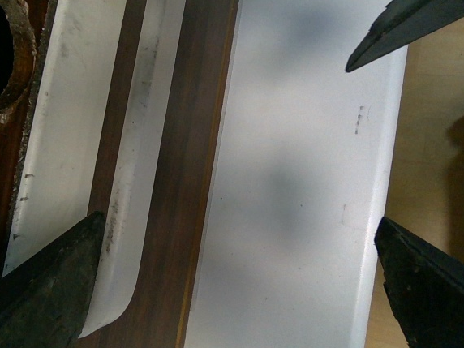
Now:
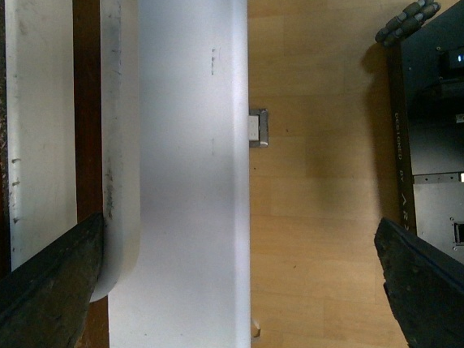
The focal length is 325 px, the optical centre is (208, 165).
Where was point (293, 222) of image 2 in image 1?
hidden
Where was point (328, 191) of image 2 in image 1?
hidden
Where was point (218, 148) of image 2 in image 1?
[349, 215]
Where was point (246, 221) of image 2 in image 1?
[369, 307]
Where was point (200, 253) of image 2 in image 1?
[304, 332]
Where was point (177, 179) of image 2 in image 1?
[290, 240]
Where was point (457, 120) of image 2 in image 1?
out of view
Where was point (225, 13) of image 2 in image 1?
[381, 70]
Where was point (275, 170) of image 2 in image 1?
hidden
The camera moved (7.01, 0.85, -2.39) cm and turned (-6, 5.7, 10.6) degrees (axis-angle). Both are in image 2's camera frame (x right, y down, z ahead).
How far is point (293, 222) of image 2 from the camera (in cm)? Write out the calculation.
In image 1: hidden, so can't triangulate
Estimated depth ≈ 98.6 cm
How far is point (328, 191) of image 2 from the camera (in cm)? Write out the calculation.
In image 1: hidden, so can't triangulate
Estimated depth ≈ 95.2 cm
